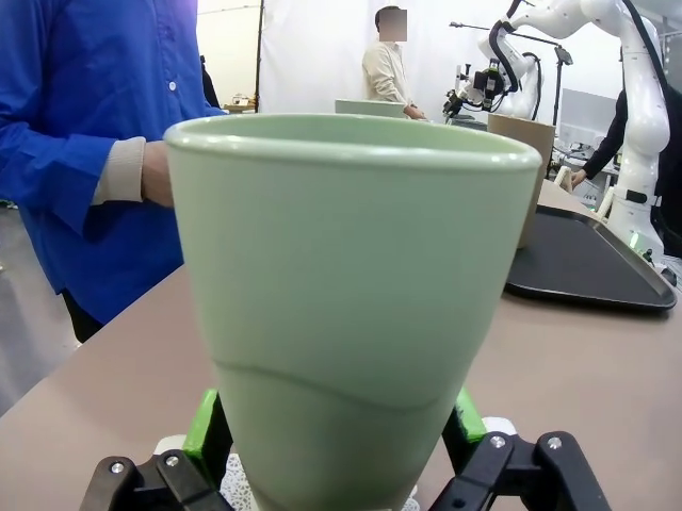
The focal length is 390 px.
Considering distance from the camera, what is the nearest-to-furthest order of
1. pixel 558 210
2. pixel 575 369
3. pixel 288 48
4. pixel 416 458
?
pixel 416 458 < pixel 575 369 < pixel 558 210 < pixel 288 48

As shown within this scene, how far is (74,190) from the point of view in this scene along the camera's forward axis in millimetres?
403

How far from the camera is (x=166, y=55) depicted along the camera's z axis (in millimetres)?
490

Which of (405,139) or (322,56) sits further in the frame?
(322,56)

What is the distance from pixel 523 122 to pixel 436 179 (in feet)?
1.294

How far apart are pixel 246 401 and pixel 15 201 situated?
0.500 metres

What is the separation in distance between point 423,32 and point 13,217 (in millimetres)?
4152

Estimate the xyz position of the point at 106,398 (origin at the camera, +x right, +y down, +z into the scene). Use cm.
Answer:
(-12.6, 7.5, 17.9)

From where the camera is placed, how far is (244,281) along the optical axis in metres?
0.065

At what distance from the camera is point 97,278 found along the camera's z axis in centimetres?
48.9

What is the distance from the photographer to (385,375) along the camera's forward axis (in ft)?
0.238

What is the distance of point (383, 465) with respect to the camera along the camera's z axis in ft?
0.299

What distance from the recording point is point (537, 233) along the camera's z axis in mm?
490

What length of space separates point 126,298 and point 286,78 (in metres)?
2.811

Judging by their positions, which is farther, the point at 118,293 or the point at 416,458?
the point at 118,293

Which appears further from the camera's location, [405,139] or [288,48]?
[288,48]

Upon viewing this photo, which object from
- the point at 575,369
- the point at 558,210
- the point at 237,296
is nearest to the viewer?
the point at 237,296

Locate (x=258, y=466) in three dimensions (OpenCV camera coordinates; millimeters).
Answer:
(-22, 58, 98)

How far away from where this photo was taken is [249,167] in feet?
0.177

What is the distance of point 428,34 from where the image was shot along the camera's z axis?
2.583m

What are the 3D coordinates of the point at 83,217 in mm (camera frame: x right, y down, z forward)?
(-322, -58, 422)

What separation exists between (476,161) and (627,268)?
0.489 m

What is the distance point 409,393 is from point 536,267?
0.357 metres
